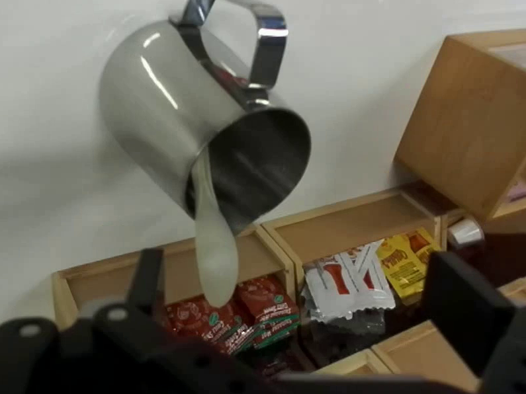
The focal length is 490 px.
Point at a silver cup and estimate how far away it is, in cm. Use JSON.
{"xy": [185, 102], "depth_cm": 20.3}
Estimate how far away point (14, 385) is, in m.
0.090
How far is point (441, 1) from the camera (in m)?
0.336
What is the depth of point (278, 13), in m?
0.182
